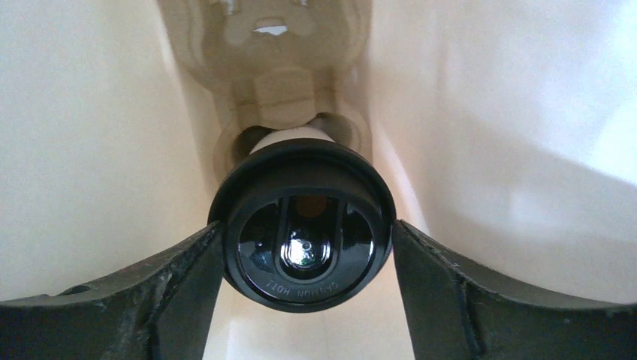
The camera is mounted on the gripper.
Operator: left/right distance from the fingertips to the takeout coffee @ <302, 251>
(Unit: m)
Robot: 0.003 m to the left.
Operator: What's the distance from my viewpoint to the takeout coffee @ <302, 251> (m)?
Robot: ~0.142 m.
